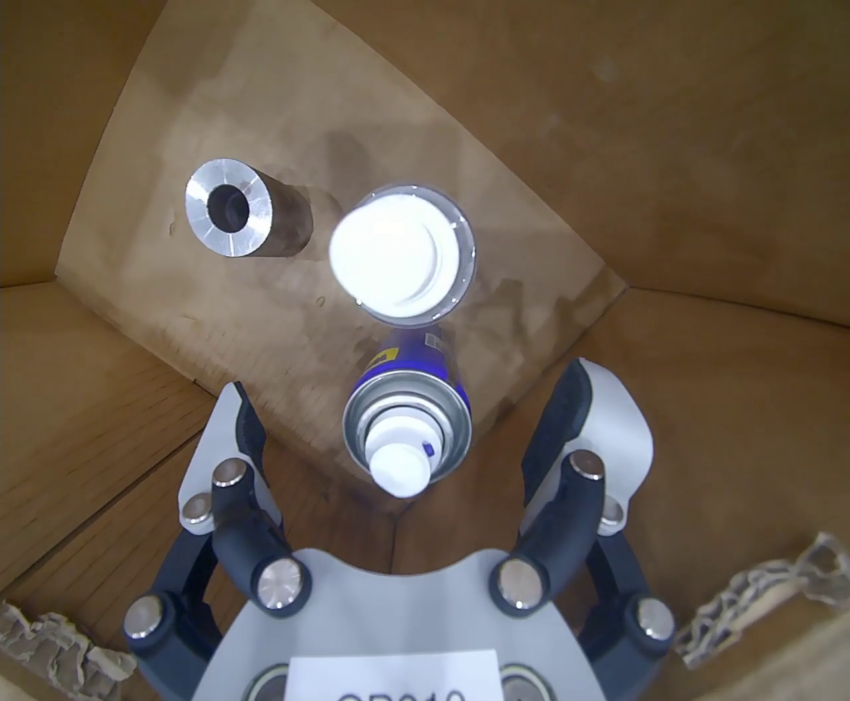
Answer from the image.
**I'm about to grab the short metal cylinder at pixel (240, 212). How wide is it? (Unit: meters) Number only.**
0.039

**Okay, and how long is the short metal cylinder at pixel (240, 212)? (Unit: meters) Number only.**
0.059

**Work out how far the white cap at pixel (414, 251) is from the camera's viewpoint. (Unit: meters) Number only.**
0.092

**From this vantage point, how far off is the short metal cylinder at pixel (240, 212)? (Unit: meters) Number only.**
0.148

